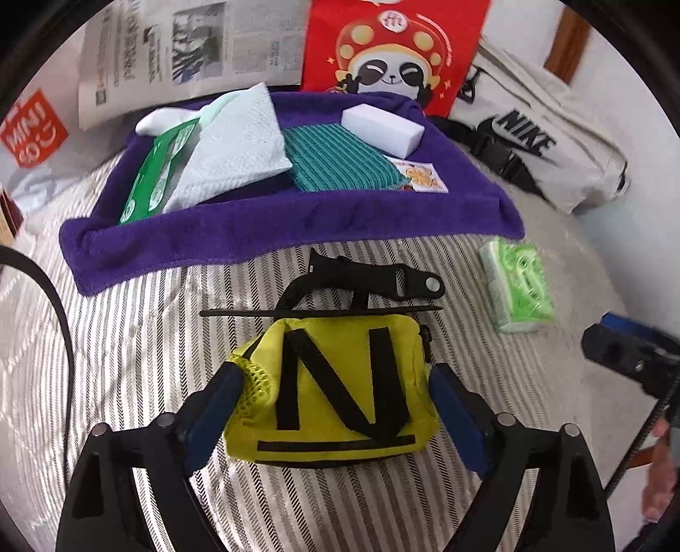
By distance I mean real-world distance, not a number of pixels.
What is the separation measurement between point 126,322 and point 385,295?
17.0 cm

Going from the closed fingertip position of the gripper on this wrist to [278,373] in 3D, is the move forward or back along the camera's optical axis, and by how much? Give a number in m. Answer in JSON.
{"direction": "back", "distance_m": 0.027}

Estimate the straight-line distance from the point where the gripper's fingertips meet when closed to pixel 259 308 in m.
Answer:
0.054

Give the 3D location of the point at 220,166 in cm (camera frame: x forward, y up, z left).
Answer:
(14.4, 8.4, 7.5)

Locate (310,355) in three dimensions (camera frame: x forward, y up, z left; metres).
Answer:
(0.117, -0.027, 0.011)

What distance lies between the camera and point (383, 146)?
0.237 meters

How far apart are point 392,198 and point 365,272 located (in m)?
0.052

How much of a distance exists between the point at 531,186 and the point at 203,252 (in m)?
0.425

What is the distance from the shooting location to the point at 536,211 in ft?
0.880

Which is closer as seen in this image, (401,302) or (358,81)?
(401,302)

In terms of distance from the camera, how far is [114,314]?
127 mm

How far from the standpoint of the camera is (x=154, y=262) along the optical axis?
142 millimetres

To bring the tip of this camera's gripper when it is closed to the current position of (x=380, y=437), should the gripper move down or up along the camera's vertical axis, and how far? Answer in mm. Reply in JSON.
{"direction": "down", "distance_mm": 26}

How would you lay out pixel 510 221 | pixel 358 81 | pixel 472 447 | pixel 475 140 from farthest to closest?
1. pixel 475 140
2. pixel 358 81
3. pixel 510 221
4. pixel 472 447

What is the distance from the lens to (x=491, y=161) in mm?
284

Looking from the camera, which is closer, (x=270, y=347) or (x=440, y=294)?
(x=270, y=347)

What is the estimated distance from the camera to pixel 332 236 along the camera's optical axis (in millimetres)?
171

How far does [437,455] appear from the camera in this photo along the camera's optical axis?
11.7 cm

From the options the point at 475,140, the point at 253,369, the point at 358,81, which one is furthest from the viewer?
the point at 475,140

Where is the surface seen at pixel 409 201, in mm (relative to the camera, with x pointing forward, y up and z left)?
(164, 63, -50)

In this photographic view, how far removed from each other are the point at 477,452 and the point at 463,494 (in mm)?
88

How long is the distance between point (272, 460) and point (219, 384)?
4.0 centimetres

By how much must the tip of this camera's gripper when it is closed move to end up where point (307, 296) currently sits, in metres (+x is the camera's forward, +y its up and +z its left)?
(0.024, 0.034, 0.017)

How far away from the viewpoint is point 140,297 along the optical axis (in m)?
0.136

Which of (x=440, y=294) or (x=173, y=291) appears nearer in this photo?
(x=173, y=291)

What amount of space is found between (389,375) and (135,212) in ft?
0.612

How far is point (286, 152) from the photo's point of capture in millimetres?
186
